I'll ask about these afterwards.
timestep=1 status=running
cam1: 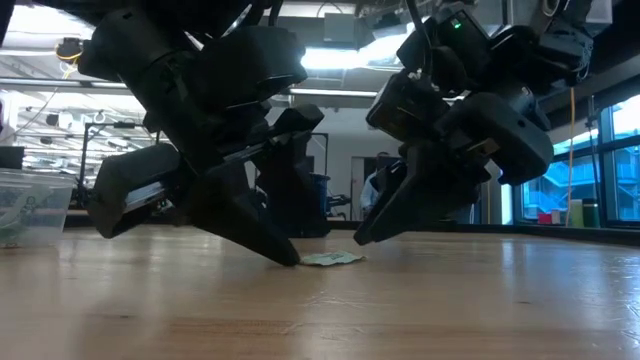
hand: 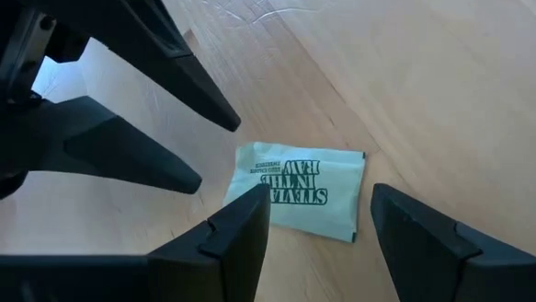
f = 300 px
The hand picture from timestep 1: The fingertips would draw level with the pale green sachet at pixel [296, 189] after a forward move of 0.7 cm.
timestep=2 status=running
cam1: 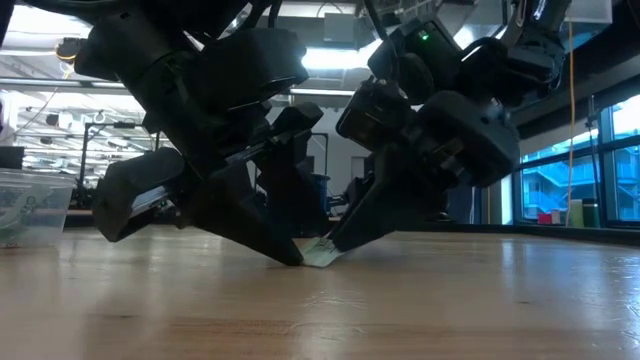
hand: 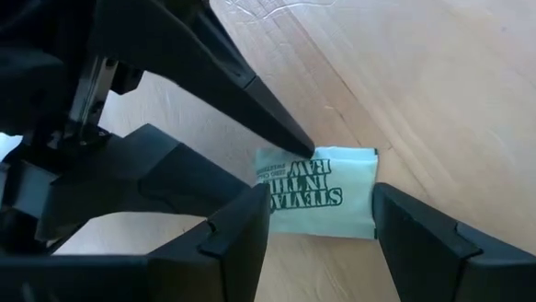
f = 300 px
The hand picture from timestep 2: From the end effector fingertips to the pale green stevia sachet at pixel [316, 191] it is 0.5 cm.
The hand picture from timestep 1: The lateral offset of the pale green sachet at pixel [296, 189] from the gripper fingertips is 1.0 cm left.
